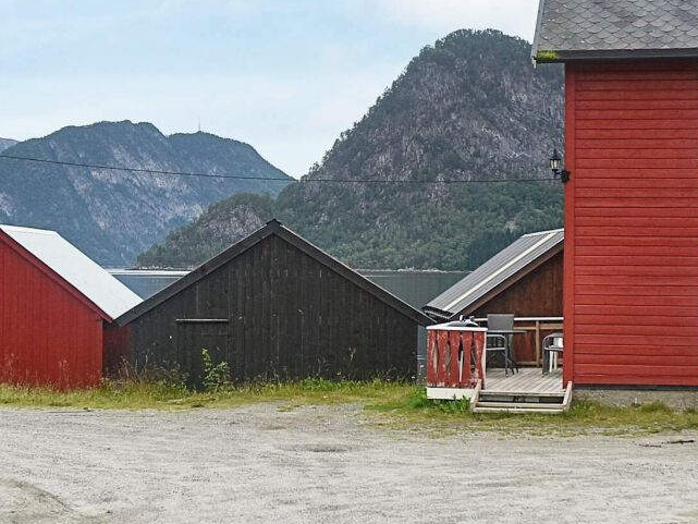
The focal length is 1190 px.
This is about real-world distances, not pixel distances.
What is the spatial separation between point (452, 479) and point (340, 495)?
4.71 ft

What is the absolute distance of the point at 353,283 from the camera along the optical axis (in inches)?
1032

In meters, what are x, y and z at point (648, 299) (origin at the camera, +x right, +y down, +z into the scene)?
(4.75, 0.59, 18.87)

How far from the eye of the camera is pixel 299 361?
86.2 ft

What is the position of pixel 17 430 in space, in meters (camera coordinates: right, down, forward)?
(-4.86, 2.48, 17.50)

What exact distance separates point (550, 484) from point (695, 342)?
7416 millimetres

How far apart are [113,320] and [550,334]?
32.8ft

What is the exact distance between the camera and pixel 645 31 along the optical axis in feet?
62.6

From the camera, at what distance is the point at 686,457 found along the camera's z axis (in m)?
14.2

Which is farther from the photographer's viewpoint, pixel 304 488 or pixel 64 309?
pixel 64 309

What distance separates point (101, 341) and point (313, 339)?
5265 mm

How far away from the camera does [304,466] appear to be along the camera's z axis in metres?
13.6

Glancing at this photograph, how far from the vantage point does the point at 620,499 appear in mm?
11236

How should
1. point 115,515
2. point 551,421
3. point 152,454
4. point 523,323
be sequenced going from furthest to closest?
point 523,323
point 551,421
point 152,454
point 115,515

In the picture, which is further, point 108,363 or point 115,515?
point 108,363

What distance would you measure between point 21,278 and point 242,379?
6.44 meters

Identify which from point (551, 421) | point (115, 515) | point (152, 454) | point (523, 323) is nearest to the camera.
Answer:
point (115, 515)

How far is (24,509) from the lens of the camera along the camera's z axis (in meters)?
10.9

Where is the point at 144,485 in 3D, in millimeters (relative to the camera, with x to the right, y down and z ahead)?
(-2106, 2295, 12258)

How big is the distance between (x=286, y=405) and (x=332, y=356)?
472 centimetres

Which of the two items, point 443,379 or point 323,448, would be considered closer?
point 323,448

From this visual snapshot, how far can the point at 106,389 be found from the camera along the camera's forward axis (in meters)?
26.5

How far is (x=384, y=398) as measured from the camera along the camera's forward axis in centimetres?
2239
